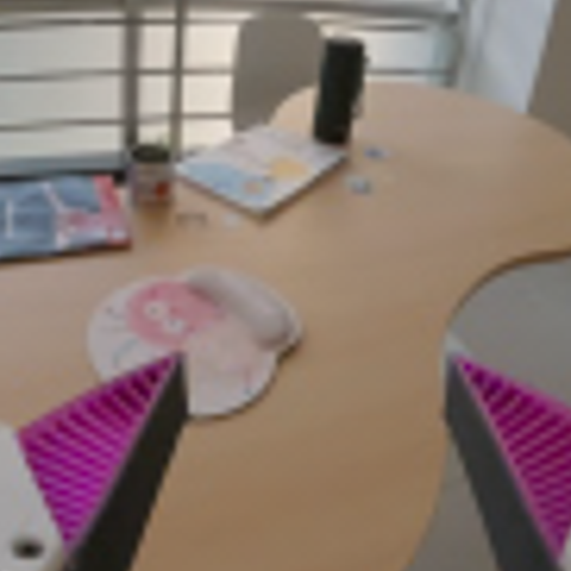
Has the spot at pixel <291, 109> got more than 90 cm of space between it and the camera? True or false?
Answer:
True
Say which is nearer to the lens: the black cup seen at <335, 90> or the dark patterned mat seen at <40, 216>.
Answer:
dark patterned mat
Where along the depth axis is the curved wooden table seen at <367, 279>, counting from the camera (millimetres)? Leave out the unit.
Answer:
760
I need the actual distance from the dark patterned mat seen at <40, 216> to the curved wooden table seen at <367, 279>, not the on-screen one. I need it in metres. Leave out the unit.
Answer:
0.489
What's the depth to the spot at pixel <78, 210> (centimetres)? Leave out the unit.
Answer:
79.2
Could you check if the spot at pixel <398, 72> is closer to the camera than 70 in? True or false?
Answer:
False
